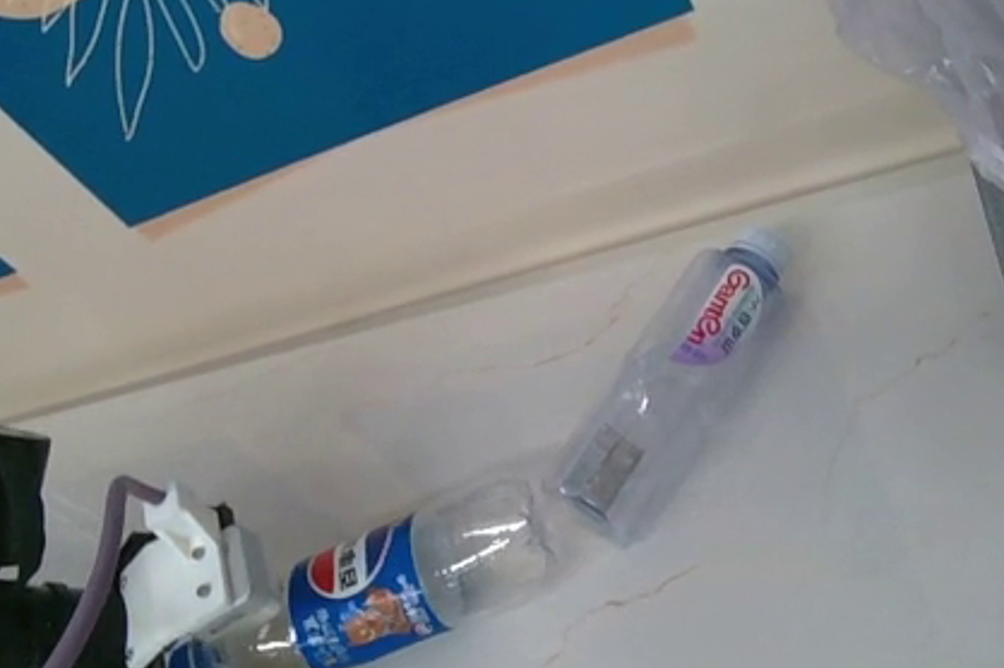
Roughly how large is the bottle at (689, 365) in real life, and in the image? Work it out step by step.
Real size ≈ 17.7 cm
Opposite edges: (588, 518), (776, 236)
Size in the image = √((776 − 588)² + (518 − 236)²) = 339 px
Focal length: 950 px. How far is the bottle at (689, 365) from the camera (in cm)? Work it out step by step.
Distance from the camera = focal length × real size / size in the image = 950 × 17.7 / 339 = 49.6 cm
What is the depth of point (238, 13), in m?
0.515
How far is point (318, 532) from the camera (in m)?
0.583
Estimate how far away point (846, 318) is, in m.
0.486
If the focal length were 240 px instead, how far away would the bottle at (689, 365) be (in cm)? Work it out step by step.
Distance from the camera = focal length × real size / size in the image = 240 × 17.7 / 339 = 12.5 cm
